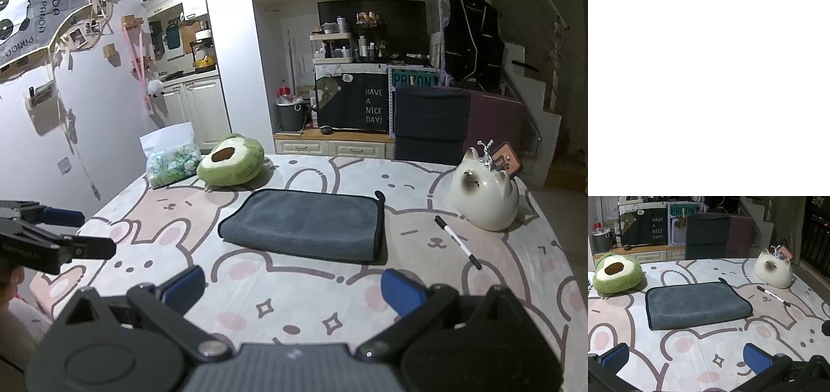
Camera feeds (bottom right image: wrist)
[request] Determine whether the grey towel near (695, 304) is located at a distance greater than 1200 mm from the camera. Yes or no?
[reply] no
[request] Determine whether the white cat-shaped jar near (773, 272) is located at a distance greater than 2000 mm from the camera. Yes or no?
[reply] no
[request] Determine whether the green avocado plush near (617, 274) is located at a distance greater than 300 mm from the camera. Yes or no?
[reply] yes
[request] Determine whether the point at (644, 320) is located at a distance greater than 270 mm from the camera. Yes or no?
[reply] yes
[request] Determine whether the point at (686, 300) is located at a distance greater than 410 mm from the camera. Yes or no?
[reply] yes
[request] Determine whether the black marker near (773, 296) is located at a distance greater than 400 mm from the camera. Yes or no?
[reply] yes
